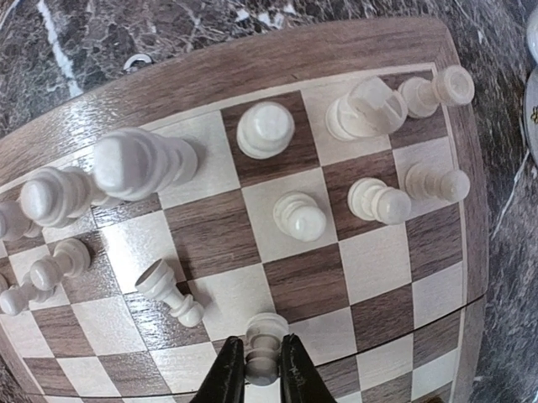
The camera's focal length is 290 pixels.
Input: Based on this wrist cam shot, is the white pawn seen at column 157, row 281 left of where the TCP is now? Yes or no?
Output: yes
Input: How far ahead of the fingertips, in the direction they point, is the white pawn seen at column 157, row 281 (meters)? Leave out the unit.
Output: 0.011
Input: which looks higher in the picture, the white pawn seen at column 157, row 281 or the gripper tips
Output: the white pawn seen at column 157, row 281
